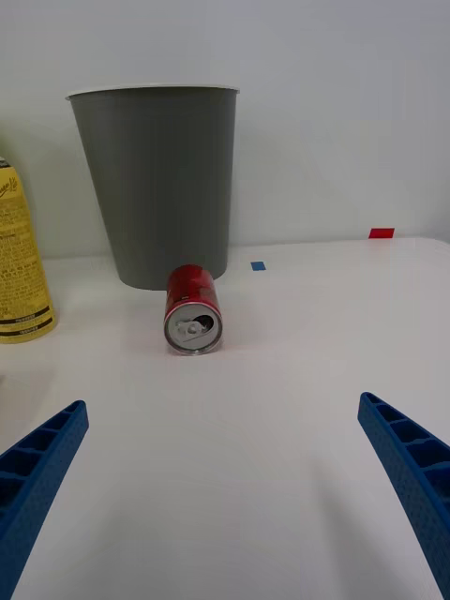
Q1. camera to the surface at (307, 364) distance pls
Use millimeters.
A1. 316 millimeters

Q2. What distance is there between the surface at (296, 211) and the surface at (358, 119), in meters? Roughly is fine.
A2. 0.17 meters

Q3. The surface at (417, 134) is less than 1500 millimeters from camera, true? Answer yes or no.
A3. Yes

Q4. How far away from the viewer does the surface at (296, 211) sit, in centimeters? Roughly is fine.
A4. 63 centimeters

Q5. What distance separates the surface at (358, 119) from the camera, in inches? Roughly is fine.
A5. 22 inches

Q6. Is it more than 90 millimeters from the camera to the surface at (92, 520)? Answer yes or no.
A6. Yes

